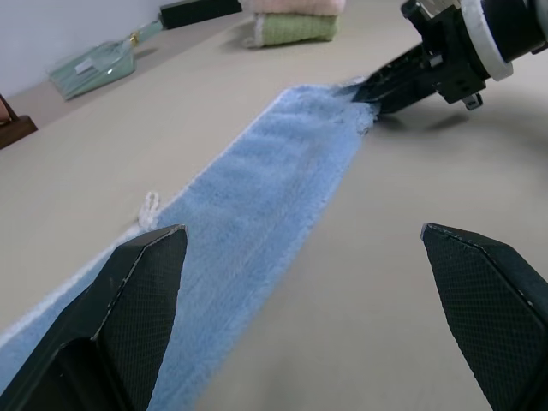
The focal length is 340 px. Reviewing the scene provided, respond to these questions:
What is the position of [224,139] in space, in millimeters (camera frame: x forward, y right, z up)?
(314, -45, 64)

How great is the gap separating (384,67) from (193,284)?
0.741 feet

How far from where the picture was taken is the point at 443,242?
0.088m

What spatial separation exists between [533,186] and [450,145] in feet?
0.203

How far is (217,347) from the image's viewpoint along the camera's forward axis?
0.163 meters

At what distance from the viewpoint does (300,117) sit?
30.9 cm

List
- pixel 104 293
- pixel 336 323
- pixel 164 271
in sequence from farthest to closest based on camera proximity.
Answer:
pixel 336 323 > pixel 164 271 > pixel 104 293

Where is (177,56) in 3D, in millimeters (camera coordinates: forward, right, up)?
(555, -157, 252)

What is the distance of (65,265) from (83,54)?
0.503 m

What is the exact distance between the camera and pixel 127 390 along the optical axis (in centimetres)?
6.2

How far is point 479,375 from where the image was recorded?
0.076m

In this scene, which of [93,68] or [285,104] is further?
[93,68]

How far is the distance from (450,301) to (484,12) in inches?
8.45

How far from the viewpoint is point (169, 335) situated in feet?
0.277

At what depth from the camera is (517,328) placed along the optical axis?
62 millimetres

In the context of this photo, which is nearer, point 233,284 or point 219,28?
point 233,284

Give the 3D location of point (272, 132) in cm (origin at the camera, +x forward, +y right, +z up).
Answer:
(30.0, 0.0, 6.7)

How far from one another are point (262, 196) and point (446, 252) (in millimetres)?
160

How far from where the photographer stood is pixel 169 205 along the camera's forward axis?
0.251m

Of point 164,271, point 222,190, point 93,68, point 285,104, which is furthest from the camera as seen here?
point 93,68

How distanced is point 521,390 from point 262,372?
0.366 feet

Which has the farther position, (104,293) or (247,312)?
(247,312)

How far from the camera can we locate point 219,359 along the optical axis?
159mm
